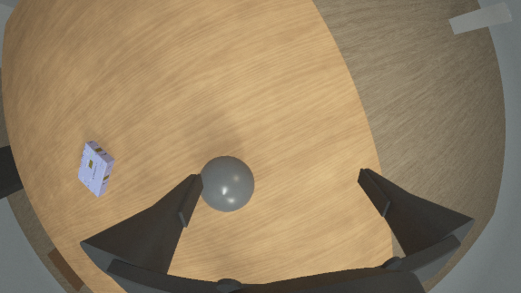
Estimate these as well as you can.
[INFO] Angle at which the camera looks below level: 78°
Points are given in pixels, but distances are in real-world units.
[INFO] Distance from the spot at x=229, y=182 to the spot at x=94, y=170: 19.1cm
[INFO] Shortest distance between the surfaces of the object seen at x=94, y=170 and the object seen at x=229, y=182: 12.8cm
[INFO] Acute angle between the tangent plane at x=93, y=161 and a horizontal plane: 0°
